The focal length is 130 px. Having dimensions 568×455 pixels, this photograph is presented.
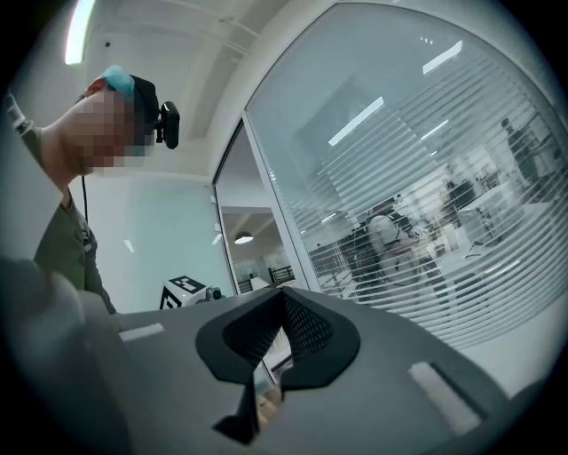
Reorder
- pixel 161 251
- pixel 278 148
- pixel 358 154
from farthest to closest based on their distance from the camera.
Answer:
pixel 161 251 → pixel 278 148 → pixel 358 154

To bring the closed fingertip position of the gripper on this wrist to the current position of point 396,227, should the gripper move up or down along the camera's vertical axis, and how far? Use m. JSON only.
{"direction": "up", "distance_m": 0.040}

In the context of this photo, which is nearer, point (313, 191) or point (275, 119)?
point (313, 191)

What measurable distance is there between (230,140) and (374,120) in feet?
3.850

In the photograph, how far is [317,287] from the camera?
0.508m

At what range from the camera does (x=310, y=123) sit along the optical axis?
1.562ft

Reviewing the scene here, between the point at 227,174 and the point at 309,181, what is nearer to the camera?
the point at 309,181

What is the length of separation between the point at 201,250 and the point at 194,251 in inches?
2.66

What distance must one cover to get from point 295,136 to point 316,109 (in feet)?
0.471

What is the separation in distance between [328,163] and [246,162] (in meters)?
1.248

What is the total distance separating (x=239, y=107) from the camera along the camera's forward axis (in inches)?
34.71

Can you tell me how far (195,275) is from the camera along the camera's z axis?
1.023m

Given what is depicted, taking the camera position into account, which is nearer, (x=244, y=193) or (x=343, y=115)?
(x=343, y=115)

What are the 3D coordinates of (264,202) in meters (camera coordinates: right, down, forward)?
(-0.328, -0.349, 2.163)

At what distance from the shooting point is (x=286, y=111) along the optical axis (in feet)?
1.839

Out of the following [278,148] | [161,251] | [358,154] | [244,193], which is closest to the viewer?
[358,154]

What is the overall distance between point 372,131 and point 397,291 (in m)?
0.489

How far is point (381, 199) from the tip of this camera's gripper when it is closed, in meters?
0.386

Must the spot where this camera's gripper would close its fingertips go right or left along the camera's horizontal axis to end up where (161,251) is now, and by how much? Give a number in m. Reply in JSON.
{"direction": "left", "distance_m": 1.081}

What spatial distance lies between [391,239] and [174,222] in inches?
61.88

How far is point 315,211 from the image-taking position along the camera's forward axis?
19.74 inches

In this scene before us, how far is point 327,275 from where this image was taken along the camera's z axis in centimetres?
47.8

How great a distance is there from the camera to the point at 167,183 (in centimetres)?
115.9

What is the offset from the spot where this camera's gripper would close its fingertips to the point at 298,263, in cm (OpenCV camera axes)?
(6.4, 11.5, 44.1)

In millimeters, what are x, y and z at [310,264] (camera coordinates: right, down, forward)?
(104, 168, 533)

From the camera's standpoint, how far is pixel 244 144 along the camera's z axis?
44.87 inches

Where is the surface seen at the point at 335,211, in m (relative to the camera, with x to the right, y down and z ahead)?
(0.173, -0.043, 0.446)
